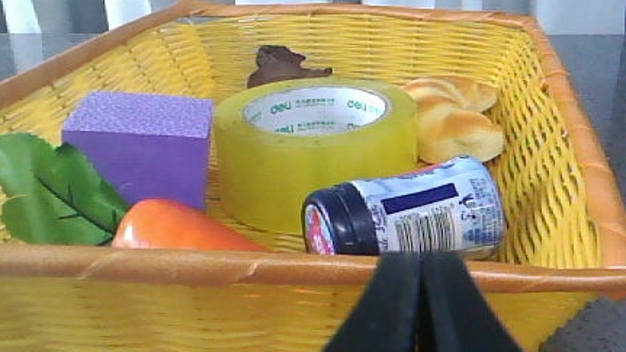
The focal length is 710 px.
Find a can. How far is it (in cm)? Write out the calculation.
Pixel: (439, 207)
Endpoints: (302, 207), (501, 207)
Size in pixels = 501 − 302 = 199 px
Actual size ≈ 8.4 cm
Distance from the camera = focal length × actual size ÷ size in pixels = 710 × 8.4 ÷ 199 = 30.0 cm
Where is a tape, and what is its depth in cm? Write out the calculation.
Pixel: (294, 138)
Endpoints: (218, 164), (415, 145)
Size in pixels = √((415 − 218)² + (164 − 145)²) = 198 px
Actual size ≈ 10.4 cm
Distance from the camera = focal length × actual size ÷ size in pixels = 710 × 10.4 ÷ 198 = 37.3 cm
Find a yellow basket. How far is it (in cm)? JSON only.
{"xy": [106, 313], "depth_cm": 22.3}
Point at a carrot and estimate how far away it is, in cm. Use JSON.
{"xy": [170, 224], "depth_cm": 27.8}
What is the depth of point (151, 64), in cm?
49.4
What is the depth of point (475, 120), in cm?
42.3
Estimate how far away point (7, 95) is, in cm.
35.0
